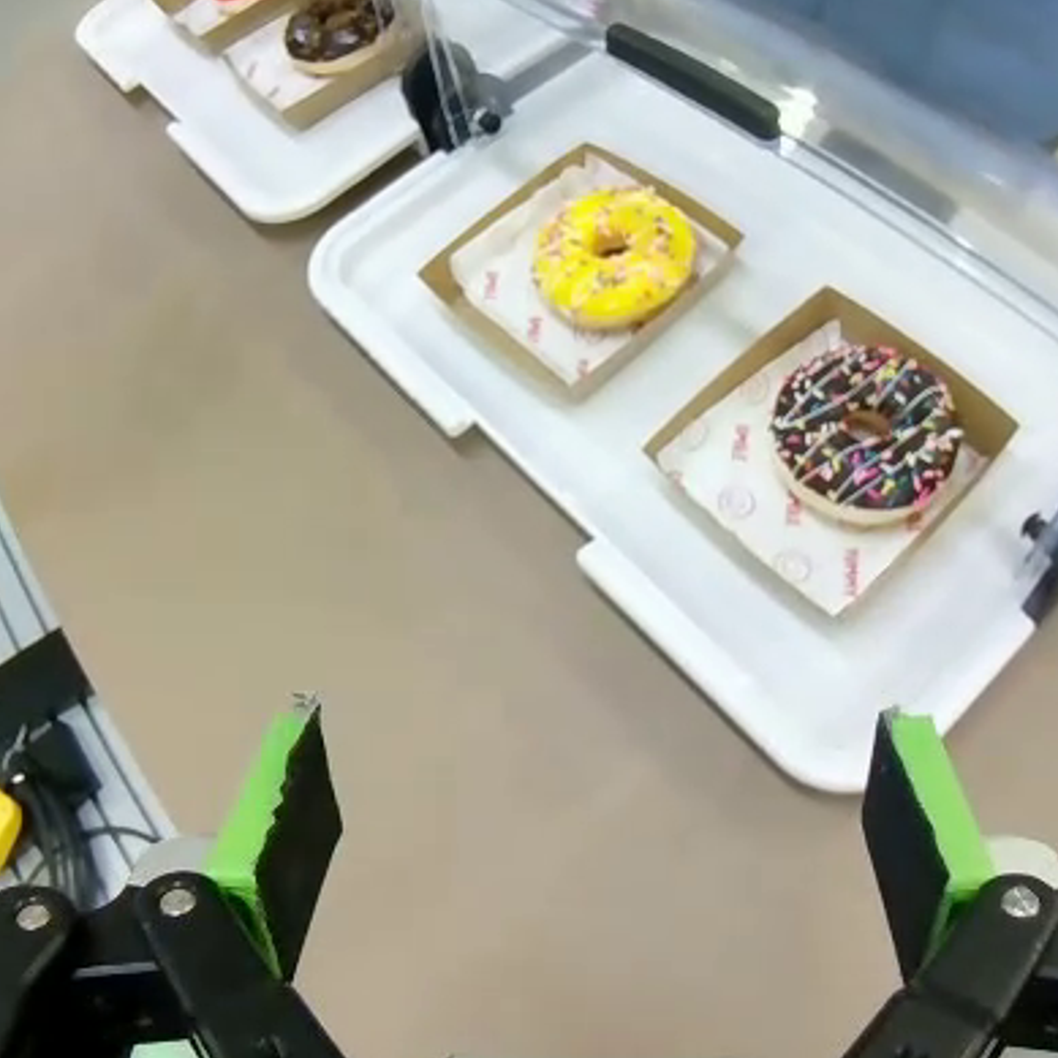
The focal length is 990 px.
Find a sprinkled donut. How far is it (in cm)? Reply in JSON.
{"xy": [866, 436], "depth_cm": 46.3}
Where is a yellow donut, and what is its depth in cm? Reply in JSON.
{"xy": [613, 259], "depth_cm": 54.5}
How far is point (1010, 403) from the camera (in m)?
0.488
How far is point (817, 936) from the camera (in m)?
0.385
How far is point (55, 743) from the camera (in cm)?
63.4
